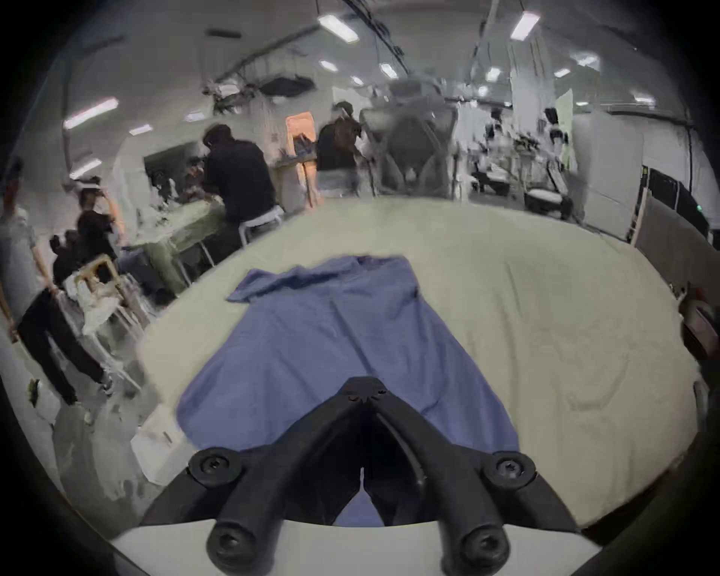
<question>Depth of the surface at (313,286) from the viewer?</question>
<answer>0.452 m</answer>
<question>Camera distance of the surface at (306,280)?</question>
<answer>0.458 m</answer>
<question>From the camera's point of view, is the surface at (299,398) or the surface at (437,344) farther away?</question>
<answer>the surface at (437,344)</answer>
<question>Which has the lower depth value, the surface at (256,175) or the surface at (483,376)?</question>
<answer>the surface at (483,376)</answer>
